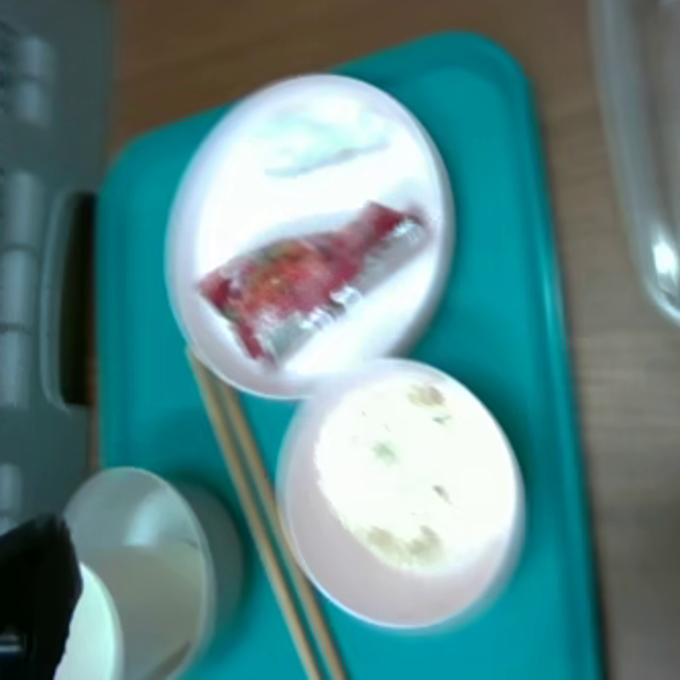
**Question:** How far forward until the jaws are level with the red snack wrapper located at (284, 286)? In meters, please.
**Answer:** 0.276 meters

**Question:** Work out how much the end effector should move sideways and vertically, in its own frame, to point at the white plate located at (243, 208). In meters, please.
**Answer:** 0.092 meters left, 0.040 meters down

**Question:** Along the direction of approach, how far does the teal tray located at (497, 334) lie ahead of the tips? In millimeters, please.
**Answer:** 235 millimeters

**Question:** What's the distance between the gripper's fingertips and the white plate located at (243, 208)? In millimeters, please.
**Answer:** 338 millimeters

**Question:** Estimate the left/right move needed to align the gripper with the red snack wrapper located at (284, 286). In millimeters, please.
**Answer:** 62 millimeters left

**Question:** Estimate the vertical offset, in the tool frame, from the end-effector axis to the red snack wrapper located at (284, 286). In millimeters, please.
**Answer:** 72 millimeters down

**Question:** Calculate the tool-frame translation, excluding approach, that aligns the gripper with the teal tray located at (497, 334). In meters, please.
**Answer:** 0.054 meters right, 0.082 meters down

